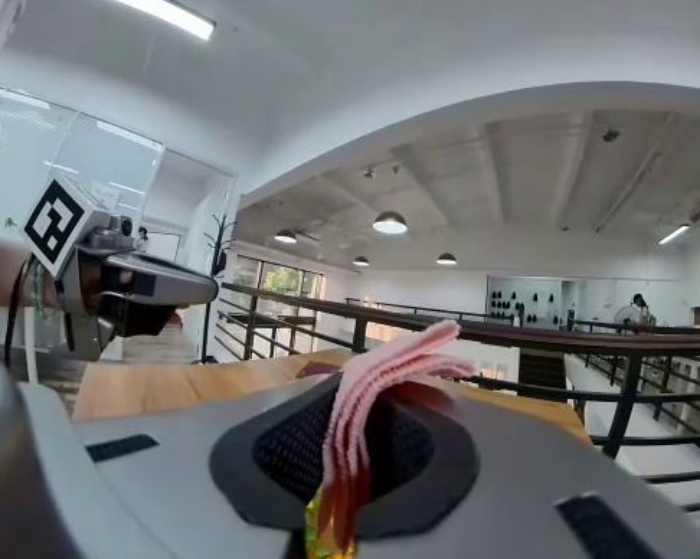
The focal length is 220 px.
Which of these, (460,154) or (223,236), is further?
(460,154)

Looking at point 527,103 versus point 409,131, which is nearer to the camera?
point 527,103

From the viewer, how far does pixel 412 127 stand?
1101 millimetres

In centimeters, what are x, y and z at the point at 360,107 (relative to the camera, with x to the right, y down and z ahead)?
(7.6, -127.8, 136.0)

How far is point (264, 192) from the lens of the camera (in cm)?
226.7

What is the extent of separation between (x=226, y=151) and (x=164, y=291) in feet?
9.633

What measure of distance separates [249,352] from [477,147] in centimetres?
412.7

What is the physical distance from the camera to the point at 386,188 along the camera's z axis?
13.766ft

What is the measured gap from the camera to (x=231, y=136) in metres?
2.247

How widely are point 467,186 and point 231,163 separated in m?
4.116

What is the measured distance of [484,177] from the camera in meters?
3.412

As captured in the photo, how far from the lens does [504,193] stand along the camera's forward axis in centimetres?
368.0

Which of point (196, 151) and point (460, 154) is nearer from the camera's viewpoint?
point (196, 151)

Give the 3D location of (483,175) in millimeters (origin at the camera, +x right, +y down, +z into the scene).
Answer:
(2429, -1895, 3362)

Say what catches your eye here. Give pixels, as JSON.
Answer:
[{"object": "cloth", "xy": [350, 414]}]

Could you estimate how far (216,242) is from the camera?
212.3cm

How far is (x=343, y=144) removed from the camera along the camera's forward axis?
1373mm

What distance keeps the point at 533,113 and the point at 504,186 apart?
354.5 cm
